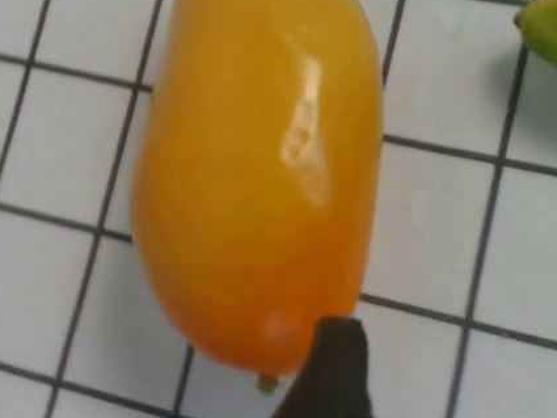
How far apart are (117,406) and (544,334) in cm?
13.8

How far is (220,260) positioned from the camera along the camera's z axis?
0.191m

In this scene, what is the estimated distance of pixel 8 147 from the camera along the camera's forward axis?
0.944 ft

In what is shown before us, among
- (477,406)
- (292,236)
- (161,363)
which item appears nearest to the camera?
(292,236)

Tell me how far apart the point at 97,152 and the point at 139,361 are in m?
0.074

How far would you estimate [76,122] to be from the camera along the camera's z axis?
0.282 metres

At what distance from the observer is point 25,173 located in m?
0.284

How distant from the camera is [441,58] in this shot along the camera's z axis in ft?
0.835

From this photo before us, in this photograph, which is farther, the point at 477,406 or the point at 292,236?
the point at 477,406

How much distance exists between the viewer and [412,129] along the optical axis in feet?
0.827

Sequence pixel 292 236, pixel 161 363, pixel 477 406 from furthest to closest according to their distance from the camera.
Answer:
pixel 161 363
pixel 477 406
pixel 292 236

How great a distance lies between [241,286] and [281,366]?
1.02 inches

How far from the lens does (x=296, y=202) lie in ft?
0.626

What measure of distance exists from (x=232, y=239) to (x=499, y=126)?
0.102m

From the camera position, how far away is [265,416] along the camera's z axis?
80mm

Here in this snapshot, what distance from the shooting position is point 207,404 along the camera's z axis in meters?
0.254

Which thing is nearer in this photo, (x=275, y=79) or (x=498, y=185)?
(x=275, y=79)

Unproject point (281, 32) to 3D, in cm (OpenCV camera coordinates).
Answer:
(0.1, -4.4, 19.7)

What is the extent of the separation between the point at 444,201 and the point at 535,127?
0.116ft

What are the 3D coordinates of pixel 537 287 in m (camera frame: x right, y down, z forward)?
(0.077, 0.023, 0.235)

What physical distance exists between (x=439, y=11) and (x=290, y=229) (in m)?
0.108

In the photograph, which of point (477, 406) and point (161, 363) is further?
point (161, 363)

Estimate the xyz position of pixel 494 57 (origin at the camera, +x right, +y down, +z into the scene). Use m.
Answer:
(0.069, -0.048, 0.251)
